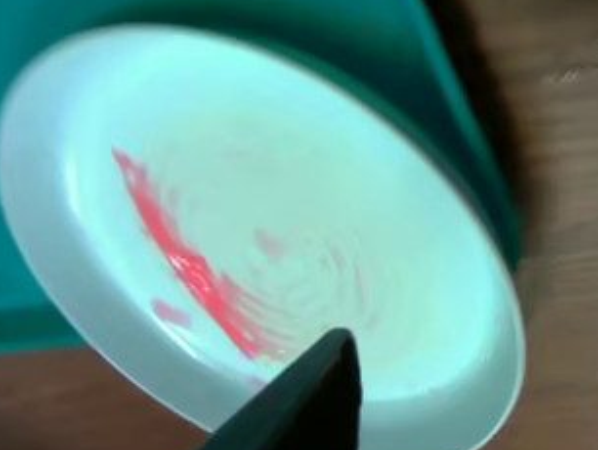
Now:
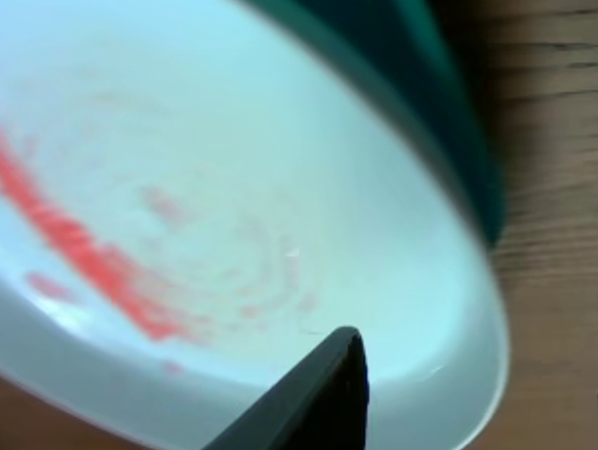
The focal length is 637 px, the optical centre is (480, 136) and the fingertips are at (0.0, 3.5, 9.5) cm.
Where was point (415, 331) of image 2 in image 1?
[454, 343]
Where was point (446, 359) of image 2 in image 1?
[478, 365]
